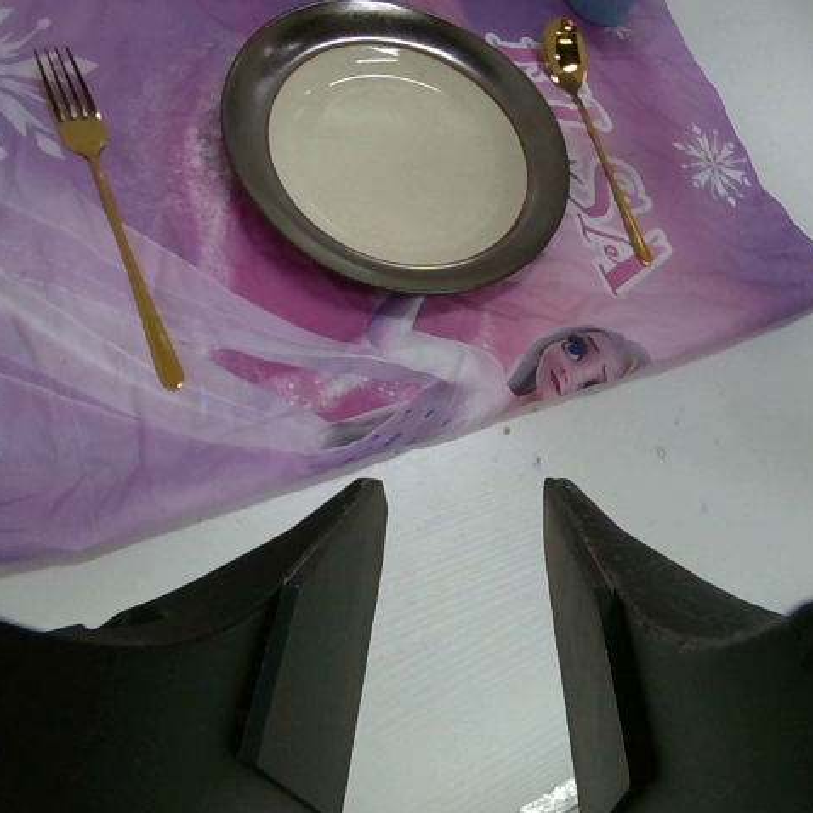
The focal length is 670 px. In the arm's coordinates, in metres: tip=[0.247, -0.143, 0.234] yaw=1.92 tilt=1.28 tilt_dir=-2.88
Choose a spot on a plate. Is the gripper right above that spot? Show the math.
Plate: at (392, 143)
Going straight down, the gripper lands at: (349, 597)
Error right in the picture ≈ 0.005 m
Error up in the picture ≈ 0.290 m
Picture right, in the arm's axes = (cos(yaw), sin(yaw)) = (cos(1.92), sin(1.92)) = (-0.342, 0.940)
Picture up, in the arm's axes = (-sin(yaw), cos(yaw)) = (-0.940, -0.342)
Move = error right · picture right + error up · picture up = 0.005 · (-0.342, 0.940) + 0.290 · (-0.940, -0.342) = (-0.274, -0.094) m
Target = tip + move = (0.247, -0.143) + (-0.274, -0.094) = (-0.027, -0.237) m
Distance to move = √((-0.274)² + (-0.094)²) = 0.290 m
Lined up (within 0.02 m)? 0.290 ≥ 0.02, so no
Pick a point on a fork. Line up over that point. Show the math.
Fork: at (79, 119)
Going straight down, the gripper lands at: (349, 597)
Error right in the picture ≈ -0.174 m
Error up in the picture ≈ 0.257 m
Picture right, in the arm's axes = (cos(yaw), sin(yaw)) = (cos(1.92), sin(1.92)) = (-0.342, 0.940)
Picture up, in the arm's axes = (-sin(yaw), cos(yaw)) = (-0.940, -0.342)
Move = error right · picture right + error up · picture up = -0.174 · (-0.342, 0.940) + 0.257 · (-0.940, -0.342) = (-0.182, -0.251) m
Target = tip + move = (0.247, -0.143) + (-0.182, -0.251) = (0.065, -0.394) m
Distance to move = √((-0.182)² + (-0.251)²) = 0.310 m
Lined up to begin with (within 0.02 m)? 0.310 ≥ 0.02, so no
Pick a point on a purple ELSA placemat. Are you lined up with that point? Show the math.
Purple ELSA placemat: at (317, 373)
Going straight down, the gripper lands at: (349, 597)
Error right in the picture ≈ -0.028 m
Error up in the picture ≈ 0.119 m
Picture right, in the arm's axes = (cos(yaw), sin(yaw)) = (cos(1.92), sin(1.92)) = (-0.342, 0.940)
Picture up, in the arm's axes = (-sin(yaw), cos(yaw)) = (-0.940, -0.342)
Move = error right · picture right + error up · picture up = -0.028 · (-0.342, 0.940) + 0.119 · (-0.940, -0.342) = (-0.102, -0.067) m
Target = tip + move = (0.247, -0.143) + (-0.102, -0.067) = (0.145, -0.210) m
Distance to move = √((-0.102)² + (-0.067)²) = 0.122 m
Lined up (within 0.02 m)? 0.122 ≥ 0.02, so no
